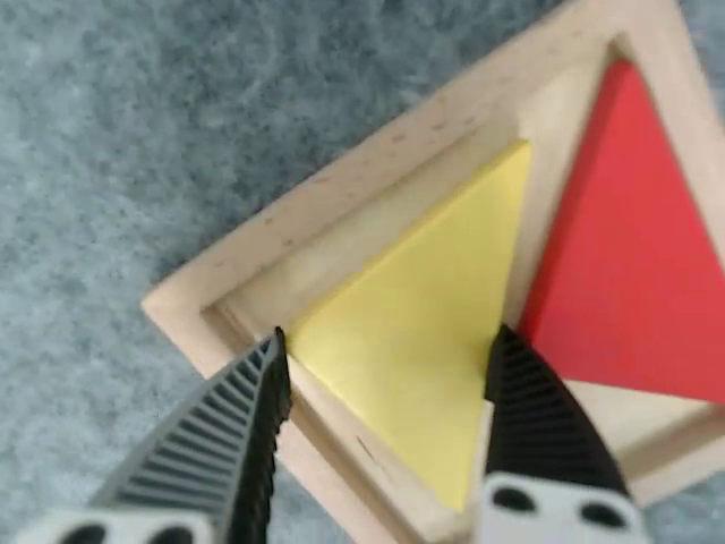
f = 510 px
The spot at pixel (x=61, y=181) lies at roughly 13.0 centimeters from the camera.
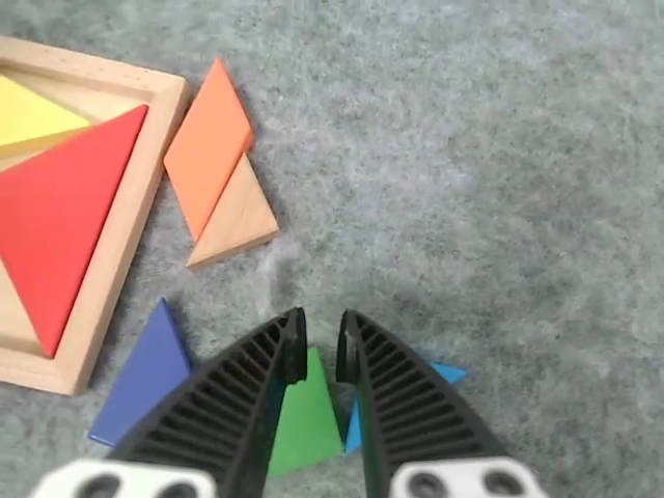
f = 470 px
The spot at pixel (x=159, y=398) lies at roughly 15.6 centimeters from the camera.
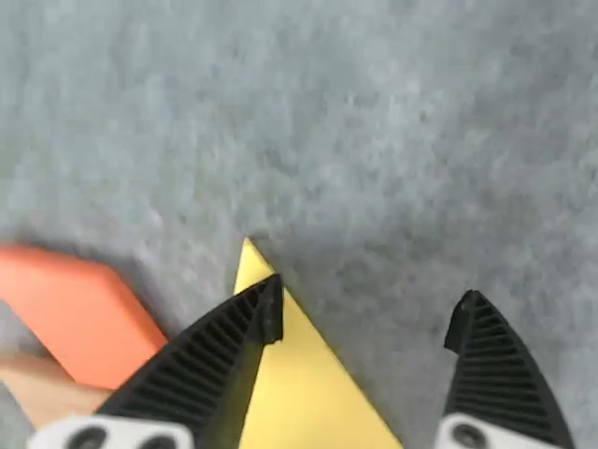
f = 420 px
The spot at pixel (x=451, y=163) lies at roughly 12.0 centimeters from the camera.
